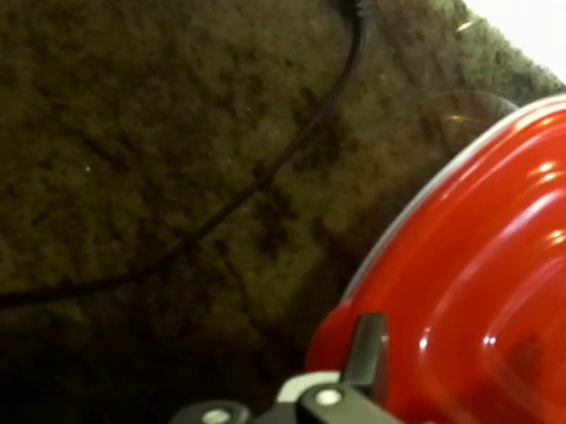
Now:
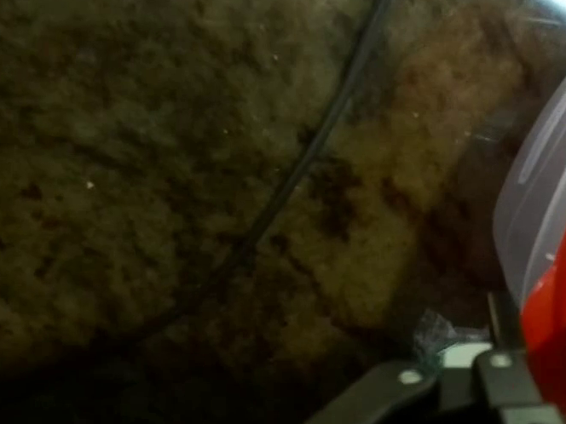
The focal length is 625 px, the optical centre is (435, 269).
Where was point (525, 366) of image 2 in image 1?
on the gripper
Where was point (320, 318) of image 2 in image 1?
[239, 314]
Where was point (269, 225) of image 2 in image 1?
[212, 229]
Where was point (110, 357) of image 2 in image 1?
[68, 299]
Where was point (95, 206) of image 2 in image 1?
[87, 184]
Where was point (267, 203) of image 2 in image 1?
[216, 214]
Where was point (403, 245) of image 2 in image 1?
[321, 274]
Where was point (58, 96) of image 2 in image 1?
[82, 102]
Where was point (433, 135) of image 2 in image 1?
[363, 194]
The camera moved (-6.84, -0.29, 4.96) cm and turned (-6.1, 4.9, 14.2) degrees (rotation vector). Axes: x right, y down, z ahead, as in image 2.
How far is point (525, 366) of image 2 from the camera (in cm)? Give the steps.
In image 1: it moves with the camera, so can't triangulate
Estimated depth ≈ 12.7 cm
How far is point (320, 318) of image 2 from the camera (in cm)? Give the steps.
In image 1: (239, 314)
Lens distortion: small
Without the rotation = (239, 314) rotated by (6.1, -4.9, -14.2) degrees = (190, 303)
Shift in x = 190 - 320 = -130 px
Pixels from centre = 190 - 435 = -245 px
Depth = (focal length · move right - pixels from centre · move ahead) / shift = (625 · (-6.84) - (-245) · 4.96) / (-130) = (-4275 - (-1215.2)) / (-130) = -3059.8 / (-130) = 23.5 cm
